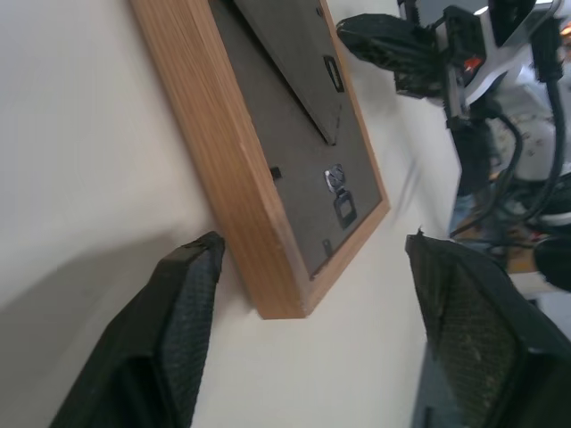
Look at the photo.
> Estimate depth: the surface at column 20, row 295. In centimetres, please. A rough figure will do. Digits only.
7
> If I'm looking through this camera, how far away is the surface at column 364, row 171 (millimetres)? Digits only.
196
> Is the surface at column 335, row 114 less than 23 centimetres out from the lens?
Yes
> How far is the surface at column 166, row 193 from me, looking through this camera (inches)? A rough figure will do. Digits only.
4
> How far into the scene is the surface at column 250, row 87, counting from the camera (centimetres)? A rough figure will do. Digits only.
11
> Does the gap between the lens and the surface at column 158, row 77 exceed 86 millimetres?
Yes
